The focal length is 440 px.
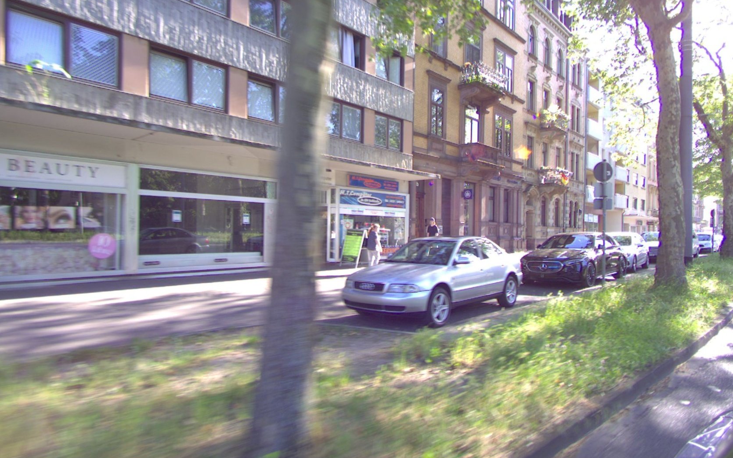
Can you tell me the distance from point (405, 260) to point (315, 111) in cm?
569

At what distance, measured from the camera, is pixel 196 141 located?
11.4 m

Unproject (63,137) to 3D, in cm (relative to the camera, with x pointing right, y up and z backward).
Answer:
(-706, 206, -992)

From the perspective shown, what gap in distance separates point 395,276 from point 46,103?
7536 mm

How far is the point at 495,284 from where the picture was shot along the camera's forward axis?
824 cm

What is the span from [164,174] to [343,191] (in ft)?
28.0

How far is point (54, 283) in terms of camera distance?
32.4ft

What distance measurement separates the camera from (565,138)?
1315 inches

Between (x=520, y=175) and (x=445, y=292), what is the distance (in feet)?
73.9

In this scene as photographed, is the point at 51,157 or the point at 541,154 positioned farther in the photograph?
the point at 541,154

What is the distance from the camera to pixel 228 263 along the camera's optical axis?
13.0 meters

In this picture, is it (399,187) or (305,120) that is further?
(399,187)

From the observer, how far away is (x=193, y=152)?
12.2 meters

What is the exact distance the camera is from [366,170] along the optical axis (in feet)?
55.0

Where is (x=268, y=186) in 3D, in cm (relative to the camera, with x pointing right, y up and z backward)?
(-321, 133, -1410)

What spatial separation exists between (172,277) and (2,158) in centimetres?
448

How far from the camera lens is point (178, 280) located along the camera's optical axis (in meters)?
10.9

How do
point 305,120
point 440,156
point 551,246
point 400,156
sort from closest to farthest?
1. point 305,120
2. point 551,246
3. point 400,156
4. point 440,156

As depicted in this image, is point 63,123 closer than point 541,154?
Yes

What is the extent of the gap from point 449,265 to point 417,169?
1031cm

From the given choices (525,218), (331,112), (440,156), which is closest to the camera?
(331,112)

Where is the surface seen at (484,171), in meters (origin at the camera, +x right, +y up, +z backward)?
(6.48, 3.03, -24.19)

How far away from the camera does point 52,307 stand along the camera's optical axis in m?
7.61
